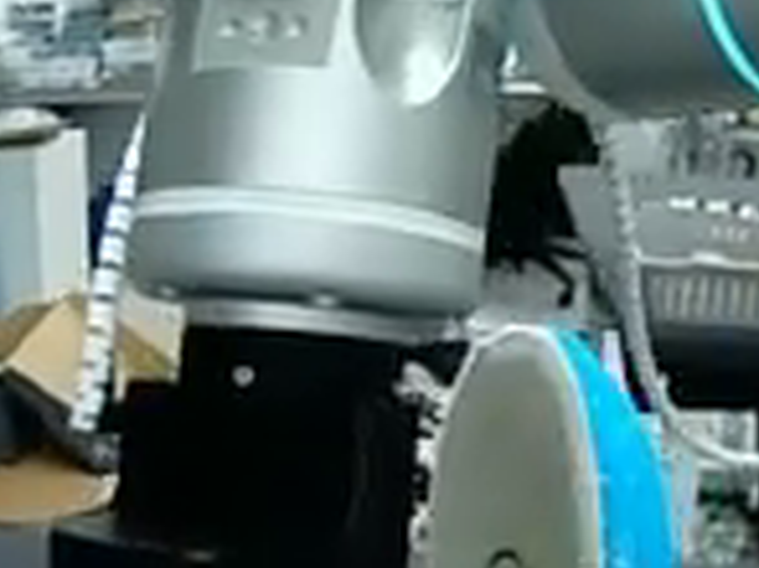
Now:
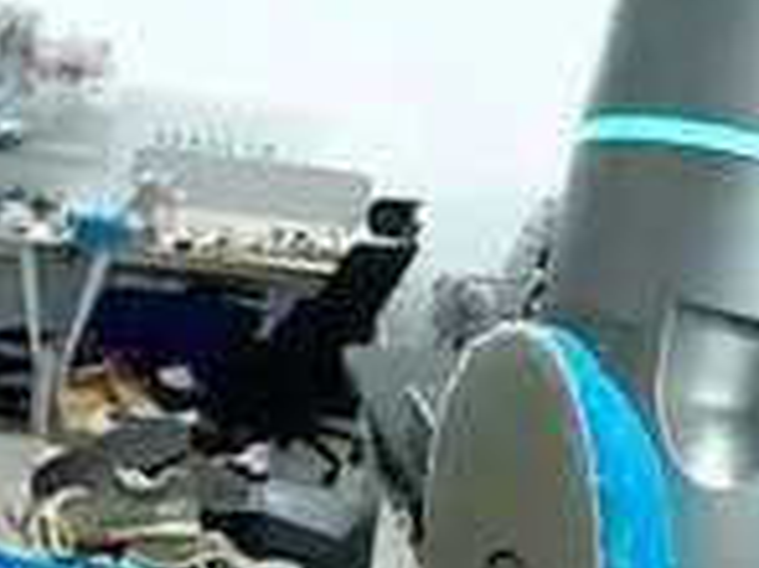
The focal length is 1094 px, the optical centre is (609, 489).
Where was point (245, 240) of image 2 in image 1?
hidden
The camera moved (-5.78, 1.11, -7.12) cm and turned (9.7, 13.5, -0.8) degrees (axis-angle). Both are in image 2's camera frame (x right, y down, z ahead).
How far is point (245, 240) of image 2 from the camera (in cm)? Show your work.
In image 1: hidden, so can't triangulate
Depth ≈ 426.5 cm
